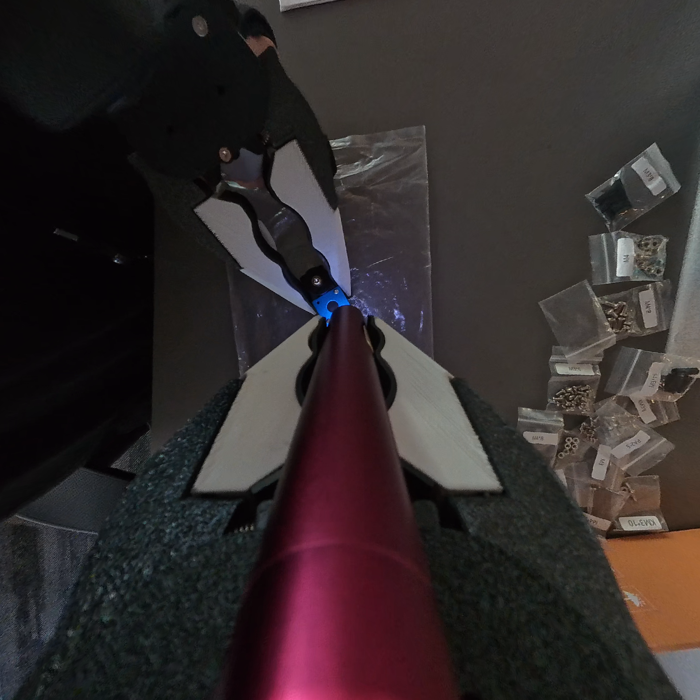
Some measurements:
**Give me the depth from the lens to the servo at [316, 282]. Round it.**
21 centimetres.

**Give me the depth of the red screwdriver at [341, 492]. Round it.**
5 centimetres.

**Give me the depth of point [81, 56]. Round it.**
7 centimetres.

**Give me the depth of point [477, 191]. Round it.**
24 centimetres.

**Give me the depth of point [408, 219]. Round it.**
24 centimetres.

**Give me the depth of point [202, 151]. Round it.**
14 centimetres.

